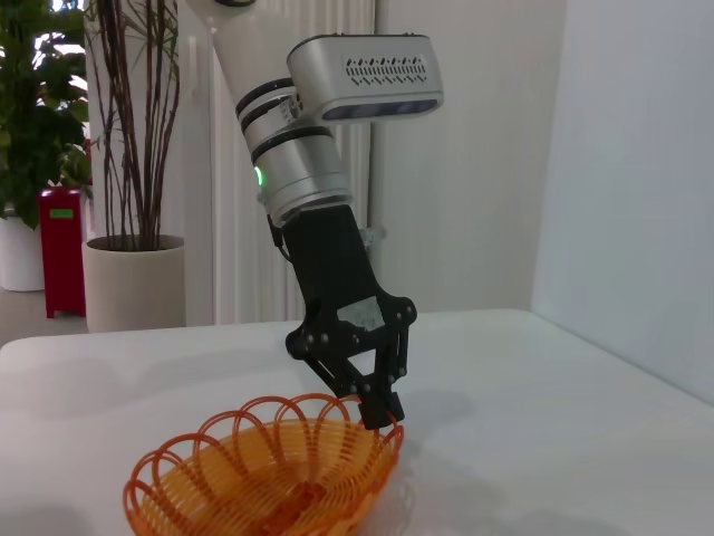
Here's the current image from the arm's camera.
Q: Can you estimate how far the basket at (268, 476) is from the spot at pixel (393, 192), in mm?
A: It comes to 1460 millimeters.
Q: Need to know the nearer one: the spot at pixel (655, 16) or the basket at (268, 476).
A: the basket at (268, 476)
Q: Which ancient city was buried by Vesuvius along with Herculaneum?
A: Pompeii, in AD 79.
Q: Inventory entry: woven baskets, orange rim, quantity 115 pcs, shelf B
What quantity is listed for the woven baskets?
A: The listed quantity is 115 pcs.
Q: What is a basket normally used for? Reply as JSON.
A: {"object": "basket", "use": "holding or carrying items"}
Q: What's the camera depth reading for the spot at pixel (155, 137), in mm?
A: Close to 2550 millimeters.
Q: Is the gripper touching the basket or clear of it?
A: The gripper appears to be touching the basket's rim.
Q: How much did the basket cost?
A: Can't tell from the photo.
